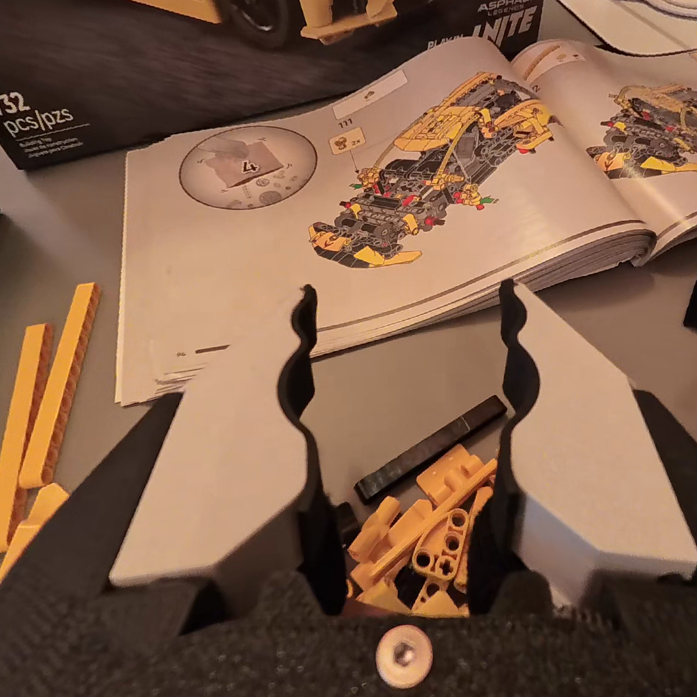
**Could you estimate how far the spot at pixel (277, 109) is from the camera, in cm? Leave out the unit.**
34.1

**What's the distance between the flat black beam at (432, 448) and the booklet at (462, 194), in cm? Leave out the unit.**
13.9

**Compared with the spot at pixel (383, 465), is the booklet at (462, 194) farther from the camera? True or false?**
true

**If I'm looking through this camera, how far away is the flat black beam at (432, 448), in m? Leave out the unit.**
0.186

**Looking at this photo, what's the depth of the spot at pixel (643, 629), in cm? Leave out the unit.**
5.2

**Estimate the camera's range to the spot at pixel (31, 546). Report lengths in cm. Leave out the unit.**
7.3

